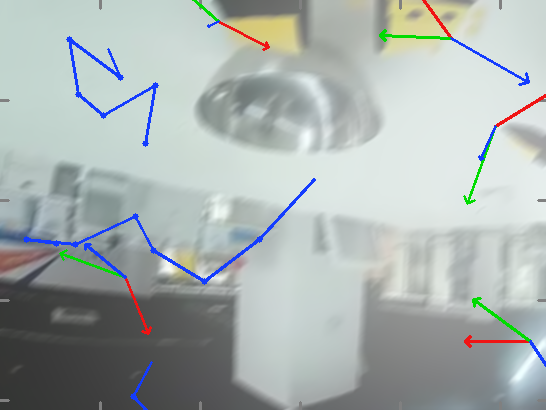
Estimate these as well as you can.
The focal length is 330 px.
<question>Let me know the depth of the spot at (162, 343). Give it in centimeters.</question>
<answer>529.2 cm.</answer>
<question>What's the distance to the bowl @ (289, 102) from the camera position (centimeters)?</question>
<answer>38.7 cm.</answer>
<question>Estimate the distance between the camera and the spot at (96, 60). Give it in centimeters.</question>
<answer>38.2 cm.</answer>
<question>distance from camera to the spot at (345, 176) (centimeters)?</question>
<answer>88.7 cm.</answer>
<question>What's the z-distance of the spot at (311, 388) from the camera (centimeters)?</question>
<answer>316.1 cm.</answer>
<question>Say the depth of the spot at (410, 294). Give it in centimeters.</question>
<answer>590.6 cm.</answer>
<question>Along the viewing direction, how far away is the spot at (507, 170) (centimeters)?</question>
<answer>64.2 cm.</answer>
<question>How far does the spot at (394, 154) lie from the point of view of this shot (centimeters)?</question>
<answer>65.9 cm.</answer>
